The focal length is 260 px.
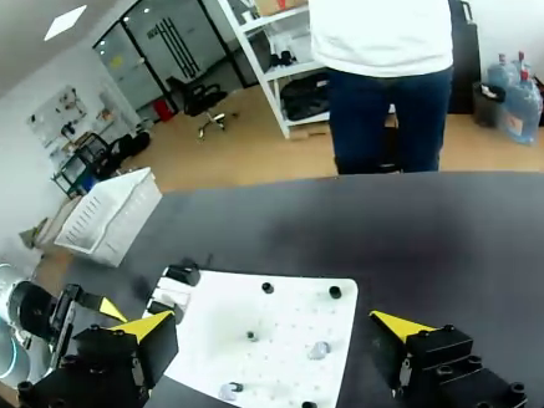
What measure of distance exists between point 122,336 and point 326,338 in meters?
0.21

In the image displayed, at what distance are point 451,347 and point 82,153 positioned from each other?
4498mm

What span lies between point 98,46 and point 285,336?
620.3 cm

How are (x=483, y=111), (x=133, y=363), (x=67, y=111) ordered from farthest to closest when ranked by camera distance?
(x=67, y=111) > (x=483, y=111) > (x=133, y=363)

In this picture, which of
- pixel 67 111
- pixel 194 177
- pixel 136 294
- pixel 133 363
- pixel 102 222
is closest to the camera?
pixel 133 363

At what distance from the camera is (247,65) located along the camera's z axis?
3.63m

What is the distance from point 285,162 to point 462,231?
1.73 meters

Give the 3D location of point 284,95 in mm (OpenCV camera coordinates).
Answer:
(93, -866, 1966)

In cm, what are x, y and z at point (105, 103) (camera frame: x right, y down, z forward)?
(-340.3, -212.0, 433.9)

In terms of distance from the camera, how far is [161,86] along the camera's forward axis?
432.1cm

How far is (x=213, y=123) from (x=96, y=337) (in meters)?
3.42

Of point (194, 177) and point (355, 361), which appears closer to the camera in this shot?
point (355, 361)

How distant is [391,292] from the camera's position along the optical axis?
24.1 centimetres

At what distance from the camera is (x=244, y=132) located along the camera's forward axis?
2.63 m

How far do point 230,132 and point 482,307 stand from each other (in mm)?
2805

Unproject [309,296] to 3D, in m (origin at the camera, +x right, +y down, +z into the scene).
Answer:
(0.040, 0.100, 0.271)

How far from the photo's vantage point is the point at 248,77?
3776 millimetres

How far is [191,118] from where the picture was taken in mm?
3922

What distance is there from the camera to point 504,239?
21.3 centimetres

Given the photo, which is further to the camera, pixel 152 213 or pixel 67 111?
pixel 67 111

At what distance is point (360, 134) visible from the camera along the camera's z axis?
0.75 m

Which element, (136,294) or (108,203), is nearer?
(136,294)

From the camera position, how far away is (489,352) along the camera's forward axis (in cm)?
14.8
